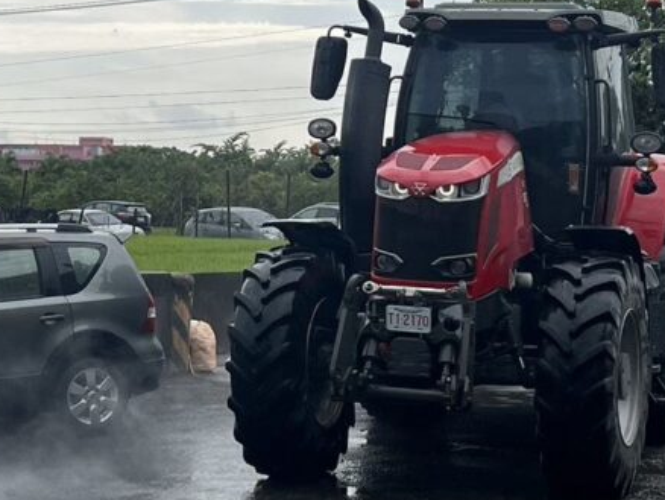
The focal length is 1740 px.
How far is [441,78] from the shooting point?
1192 cm

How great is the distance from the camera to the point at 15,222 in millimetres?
14215

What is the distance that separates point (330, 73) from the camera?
1138 cm

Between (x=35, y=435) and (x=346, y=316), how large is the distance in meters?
3.56

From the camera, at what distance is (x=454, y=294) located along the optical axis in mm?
10416

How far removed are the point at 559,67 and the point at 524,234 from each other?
1.26 m

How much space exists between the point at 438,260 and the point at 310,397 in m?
1.25

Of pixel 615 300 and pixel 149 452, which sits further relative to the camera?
pixel 149 452

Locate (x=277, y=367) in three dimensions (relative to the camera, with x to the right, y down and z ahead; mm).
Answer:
(-343, 718, 10780)

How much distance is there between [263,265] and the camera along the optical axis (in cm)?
1109

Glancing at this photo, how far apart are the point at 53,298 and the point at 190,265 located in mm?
25958

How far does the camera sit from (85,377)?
44.7 feet

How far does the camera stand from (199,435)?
13.6 meters

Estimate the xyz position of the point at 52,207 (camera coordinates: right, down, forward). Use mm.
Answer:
(-11202, -1683, 69152)

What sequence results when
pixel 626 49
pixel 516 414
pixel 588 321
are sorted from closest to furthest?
pixel 588 321, pixel 626 49, pixel 516 414

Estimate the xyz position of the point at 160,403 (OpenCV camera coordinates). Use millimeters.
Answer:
(-1559, 1383, 15788)

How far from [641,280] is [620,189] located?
1.12 meters

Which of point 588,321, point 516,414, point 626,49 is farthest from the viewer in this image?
point 516,414

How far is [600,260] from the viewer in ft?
36.7

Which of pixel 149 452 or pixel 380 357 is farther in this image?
pixel 149 452

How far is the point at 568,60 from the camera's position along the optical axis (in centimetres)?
1179

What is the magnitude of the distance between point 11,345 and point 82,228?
4.29 feet
